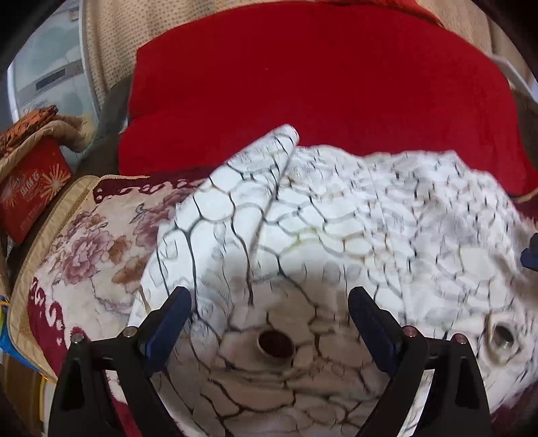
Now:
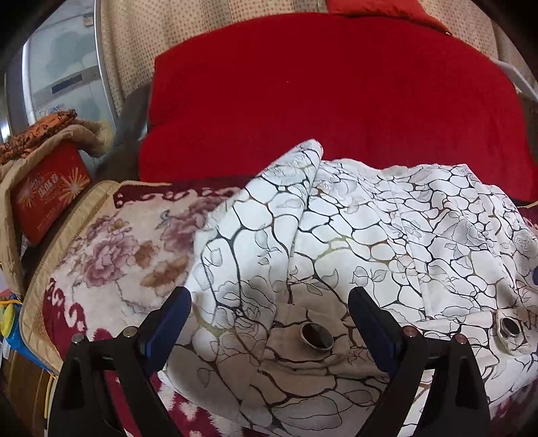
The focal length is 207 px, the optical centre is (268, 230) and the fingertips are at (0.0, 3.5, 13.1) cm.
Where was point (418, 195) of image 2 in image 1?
[401, 184]
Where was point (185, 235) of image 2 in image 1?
[156, 229]
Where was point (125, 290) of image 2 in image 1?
[98, 287]
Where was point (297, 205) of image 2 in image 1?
[262, 194]
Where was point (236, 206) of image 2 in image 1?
[196, 195]
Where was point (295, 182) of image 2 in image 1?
[261, 168]
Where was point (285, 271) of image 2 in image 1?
[244, 267]
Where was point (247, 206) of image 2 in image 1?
[209, 195]
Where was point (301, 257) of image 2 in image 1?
[265, 251]
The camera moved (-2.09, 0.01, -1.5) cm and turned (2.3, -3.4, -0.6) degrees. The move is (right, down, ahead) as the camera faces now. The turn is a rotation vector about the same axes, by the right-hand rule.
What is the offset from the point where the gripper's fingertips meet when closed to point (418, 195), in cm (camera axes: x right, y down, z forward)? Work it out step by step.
In image 1: (401, 184)
Lens distortion: too large to triangulate
Depth by eye ≈ 21.3 cm
Right of the camera ≈ 19.4 cm
Down from the camera ≈ -4.5 cm
Offset = (right, down, depth) - fingertips = (19.4, -4.5, 21.3) - (0.0, 3.5, 13.1) = (19.4, -8.0, 8.2) cm
Between the fingers? no
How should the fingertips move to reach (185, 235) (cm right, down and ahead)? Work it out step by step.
In image 1: (156, 229)
Lens distortion: too large to triangulate
Depth by eye ≈ 28.8 cm
Right of the camera ≈ -12.1 cm
Down from the camera ≈ 0.8 cm
Offset = (right, down, depth) - fingertips = (-12.1, 0.8, 28.8) - (0.0, 3.5, 13.1) = (-12.1, -2.7, 15.7) cm
Between the fingers? no
